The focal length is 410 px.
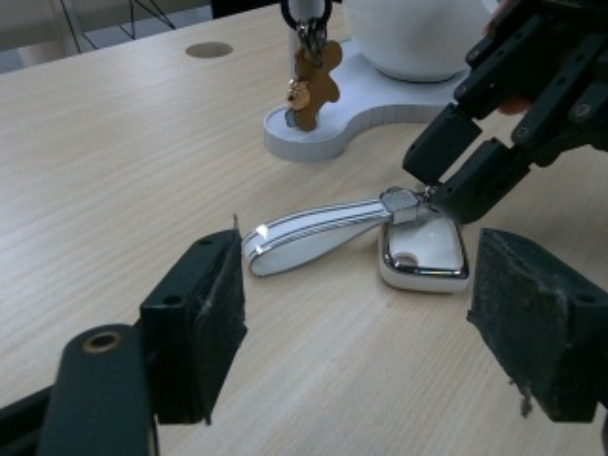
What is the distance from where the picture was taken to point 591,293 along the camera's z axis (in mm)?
66

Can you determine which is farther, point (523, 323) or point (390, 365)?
point (390, 365)

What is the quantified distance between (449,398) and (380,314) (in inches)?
1.77

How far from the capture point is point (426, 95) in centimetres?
32.0

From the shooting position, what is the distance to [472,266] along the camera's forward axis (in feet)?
0.675

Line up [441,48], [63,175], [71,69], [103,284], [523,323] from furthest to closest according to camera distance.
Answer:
1. [71,69]
2. [441,48]
3. [63,175]
4. [103,284]
5. [523,323]

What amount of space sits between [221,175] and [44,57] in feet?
4.890

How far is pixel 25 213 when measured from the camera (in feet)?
0.780

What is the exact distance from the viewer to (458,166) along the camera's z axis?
0.857 ft

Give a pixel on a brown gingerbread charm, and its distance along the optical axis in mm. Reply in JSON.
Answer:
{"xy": [310, 80], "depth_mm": 249}

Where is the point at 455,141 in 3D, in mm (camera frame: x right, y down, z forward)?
(78, -44, 208)

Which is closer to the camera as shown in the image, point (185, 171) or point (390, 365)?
point (390, 365)

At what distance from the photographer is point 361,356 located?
0.555 feet

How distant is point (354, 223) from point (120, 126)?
0.209m

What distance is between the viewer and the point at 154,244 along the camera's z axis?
219mm

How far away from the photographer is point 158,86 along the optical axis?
1.203 feet

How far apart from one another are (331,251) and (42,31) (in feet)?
5.071

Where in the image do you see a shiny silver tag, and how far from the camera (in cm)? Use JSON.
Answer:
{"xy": [422, 253], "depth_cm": 19.1}

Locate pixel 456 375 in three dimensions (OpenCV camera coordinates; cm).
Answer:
(6.1, 5.9, 16.2)
